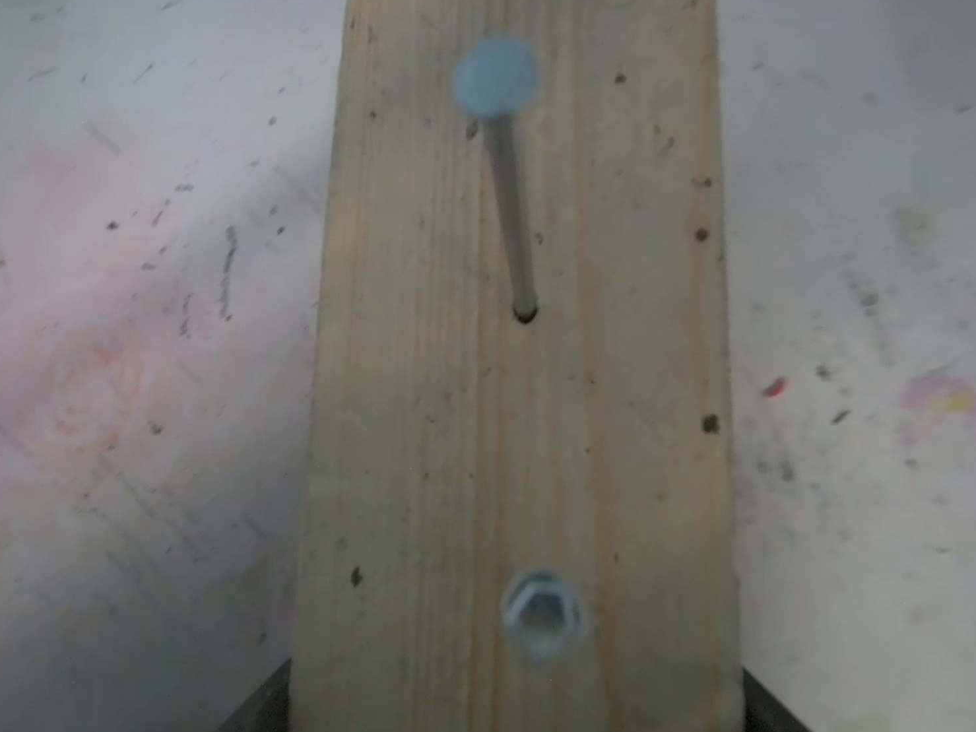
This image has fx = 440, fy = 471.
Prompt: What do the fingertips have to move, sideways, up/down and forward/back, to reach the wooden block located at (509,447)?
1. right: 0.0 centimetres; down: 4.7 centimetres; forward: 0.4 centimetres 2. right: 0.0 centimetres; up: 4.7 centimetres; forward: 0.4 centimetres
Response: 2. right: 0.0 centimetres; up: 4.7 centimetres; forward: 0.4 centimetres

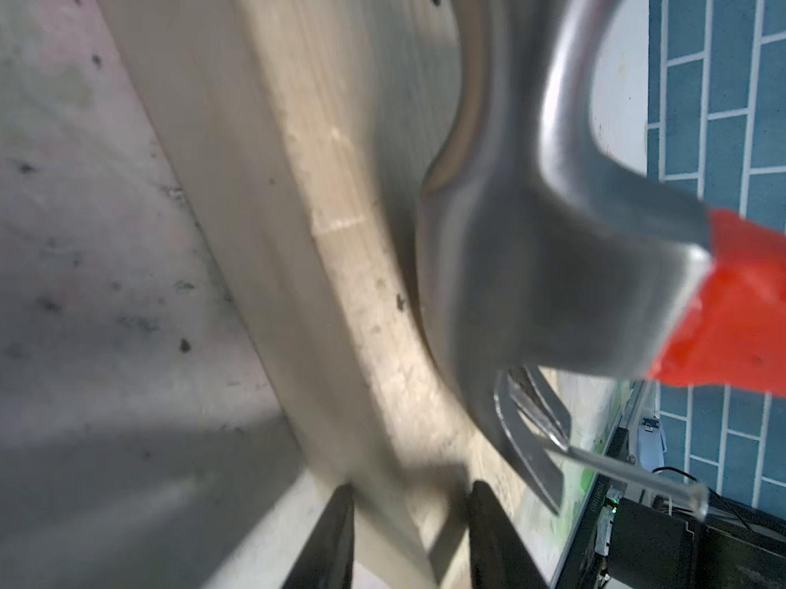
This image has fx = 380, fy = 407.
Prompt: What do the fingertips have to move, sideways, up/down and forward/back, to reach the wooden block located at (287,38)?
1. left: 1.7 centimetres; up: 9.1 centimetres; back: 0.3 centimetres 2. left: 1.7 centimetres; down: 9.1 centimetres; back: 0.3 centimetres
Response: 1. left: 1.7 centimetres; up: 9.1 centimetres; back: 0.3 centimetres

